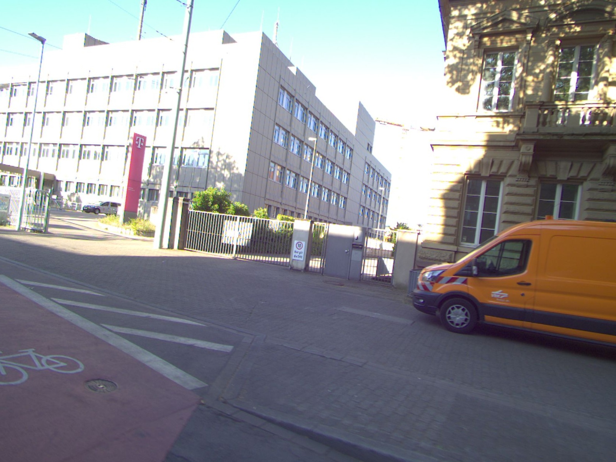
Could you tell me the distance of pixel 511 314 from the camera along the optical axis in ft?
23.6

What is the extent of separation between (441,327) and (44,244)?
14.4 meters

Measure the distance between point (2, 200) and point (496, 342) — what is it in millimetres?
22613

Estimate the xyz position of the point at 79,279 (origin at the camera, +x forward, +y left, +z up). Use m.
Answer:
(8.58, 5.19, -1.06)

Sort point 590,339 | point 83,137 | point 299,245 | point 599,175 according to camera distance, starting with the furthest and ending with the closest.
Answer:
point 83,137 > point 299,245 > point 599,175 > point 590,339

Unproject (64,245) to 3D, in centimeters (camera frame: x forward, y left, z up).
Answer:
(1498, 963, -55)

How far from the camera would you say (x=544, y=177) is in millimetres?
11830

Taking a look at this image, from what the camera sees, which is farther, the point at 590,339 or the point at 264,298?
the point at 264,298

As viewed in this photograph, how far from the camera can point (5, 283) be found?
22.9 ft

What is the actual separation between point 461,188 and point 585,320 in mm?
6744

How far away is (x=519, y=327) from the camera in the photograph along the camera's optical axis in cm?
721

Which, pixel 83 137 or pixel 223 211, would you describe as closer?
pixel 223 211

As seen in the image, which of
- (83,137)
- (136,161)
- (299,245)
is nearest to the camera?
(299,245)

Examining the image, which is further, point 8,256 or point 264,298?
point 8,256

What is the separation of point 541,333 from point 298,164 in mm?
49303

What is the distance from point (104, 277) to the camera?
358 inches

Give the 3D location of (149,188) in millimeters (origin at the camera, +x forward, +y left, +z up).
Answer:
(48637, 20275, 5224)

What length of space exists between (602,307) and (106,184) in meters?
56.2

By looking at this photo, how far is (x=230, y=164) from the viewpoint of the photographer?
43.8m

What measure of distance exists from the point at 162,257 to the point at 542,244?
12514 millimetres

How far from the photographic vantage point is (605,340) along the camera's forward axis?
6.61 metres

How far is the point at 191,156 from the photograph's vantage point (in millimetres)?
48504

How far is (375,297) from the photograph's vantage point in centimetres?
1104
